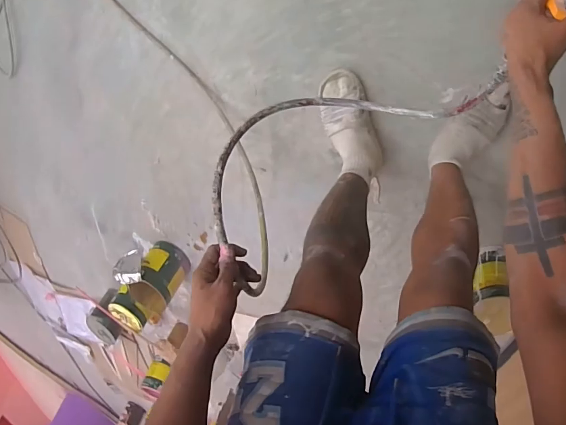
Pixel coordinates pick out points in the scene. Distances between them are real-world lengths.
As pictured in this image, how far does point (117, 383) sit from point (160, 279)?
4.875 ft

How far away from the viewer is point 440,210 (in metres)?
0.700

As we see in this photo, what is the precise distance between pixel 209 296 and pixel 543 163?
414 mm

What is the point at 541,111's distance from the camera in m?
0.348

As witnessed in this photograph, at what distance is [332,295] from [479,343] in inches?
8.39

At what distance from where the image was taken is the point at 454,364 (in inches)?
18.10

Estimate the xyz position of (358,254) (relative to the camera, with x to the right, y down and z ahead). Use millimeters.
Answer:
(133, 76, 733)

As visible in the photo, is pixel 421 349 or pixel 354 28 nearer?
pixel 421 349

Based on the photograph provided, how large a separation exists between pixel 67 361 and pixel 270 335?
8.558 feet

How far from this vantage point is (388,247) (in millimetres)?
1158

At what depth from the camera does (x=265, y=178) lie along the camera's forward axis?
116.9 centimetres

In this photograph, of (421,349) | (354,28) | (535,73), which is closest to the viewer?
(535,73)

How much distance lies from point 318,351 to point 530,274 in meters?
0.290

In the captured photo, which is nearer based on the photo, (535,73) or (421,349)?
(535,73)

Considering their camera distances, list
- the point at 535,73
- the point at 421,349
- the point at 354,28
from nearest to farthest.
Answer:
the point at 535,73 < the point at 421,349 < the point at 354,28

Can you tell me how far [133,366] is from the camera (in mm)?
2122

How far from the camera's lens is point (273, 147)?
1.107m

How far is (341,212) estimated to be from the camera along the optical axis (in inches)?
30.73

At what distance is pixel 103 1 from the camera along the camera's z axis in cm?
98.9

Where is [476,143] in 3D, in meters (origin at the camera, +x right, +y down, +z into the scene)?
(0.422, -0.150, 0.834)

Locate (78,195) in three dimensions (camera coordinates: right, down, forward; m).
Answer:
(-0.791, -0.039, 1.452)

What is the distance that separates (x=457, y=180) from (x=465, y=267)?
0.247 m
